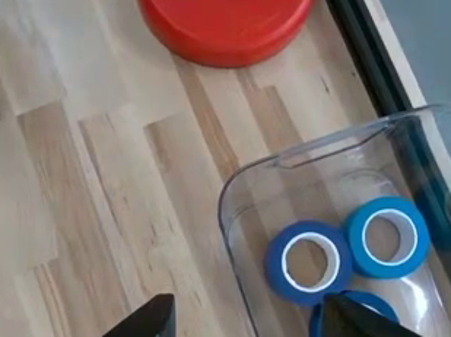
Is the light blue roll @ [394, 209] small enough across to fit a 3 centimetres opening?
Answer: No.
If I'm looking through this camera, how far away is the light blue roll @ [394, 209]? Report lengths in centimetres. Round it.
Answer: 35
What depth does the camera see the dark blue roll @ [307, 231] at? Report lengths in centimetres. Round it.
Answer: 35
